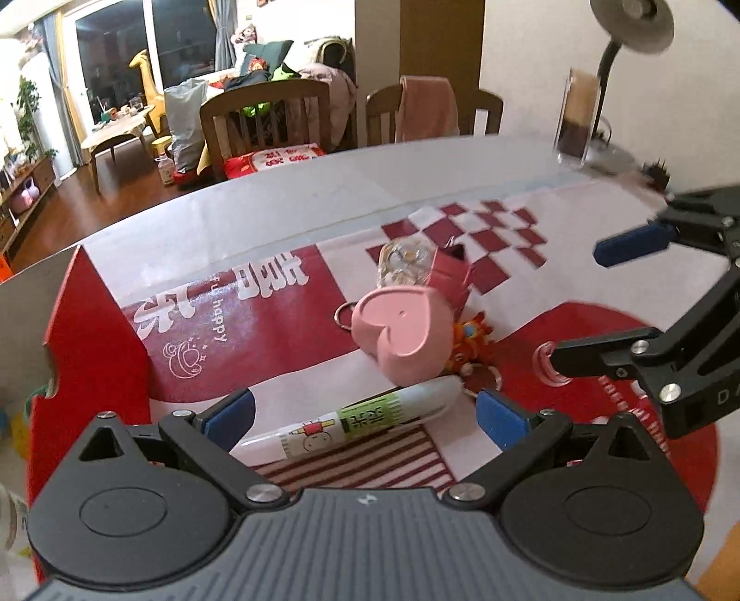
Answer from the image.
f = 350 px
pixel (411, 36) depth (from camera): 1.58 m.
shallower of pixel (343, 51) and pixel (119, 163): Pixel (343, 51).
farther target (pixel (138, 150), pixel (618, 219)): Pixel (138, 150).
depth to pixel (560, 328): 0.24 m.
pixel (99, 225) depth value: 1.86 m.
